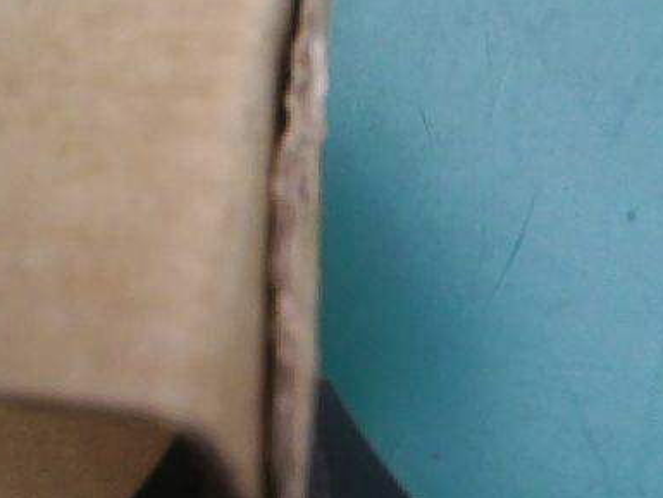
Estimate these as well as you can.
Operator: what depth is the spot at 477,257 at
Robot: Around 0.303 m.
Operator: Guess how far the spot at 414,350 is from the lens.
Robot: That's 0.305 m.
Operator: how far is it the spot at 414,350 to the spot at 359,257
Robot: Just about 0.038 m.
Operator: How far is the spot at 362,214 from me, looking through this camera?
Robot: Depth: 0.307 m.
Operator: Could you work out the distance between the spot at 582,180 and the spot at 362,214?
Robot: 0.076 m
